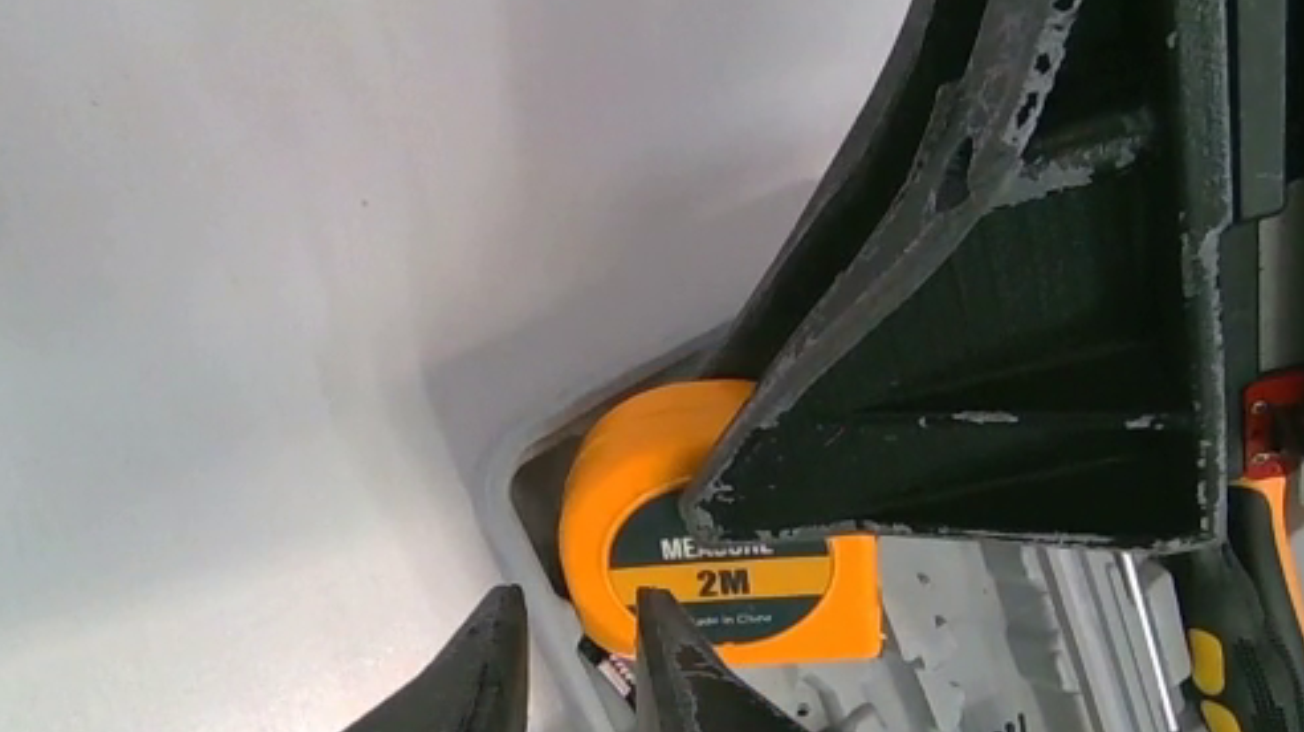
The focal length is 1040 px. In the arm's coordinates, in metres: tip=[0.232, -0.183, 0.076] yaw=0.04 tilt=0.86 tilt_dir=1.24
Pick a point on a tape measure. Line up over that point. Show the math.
Tape measure: at (772, 600)
Going straight down, the gripper lands at: (453, 555)
Offset right in the picture ≈ 0.050 m
Offset up in the picture ≈ -0.006 m
Picture right, in the arm's axes = (cos(yaw), sin(yaw)) = (cos(0.04), sin(0.04)) = (0.999, 0.040)
Picture up, in the arm's axes = (-sin(yaw), cos(yaw)) = (-0.040, 0.999)
Move = offset right × picture right + offset up × picture up = 0.050 × (0.999, 0.040) + (-0.006) × (-0.040, 0.999) = (0.050, -0.004) m
Target = tip + move = (0.232, -0.183) + (0.050, -0.004) = (0.282, -0.187) m
Distance to move = √(0.050² + (-0.004)²) = 0.050 m
Lined up already (within 0.02 m)? 0.050 ≥ 0.02, so no
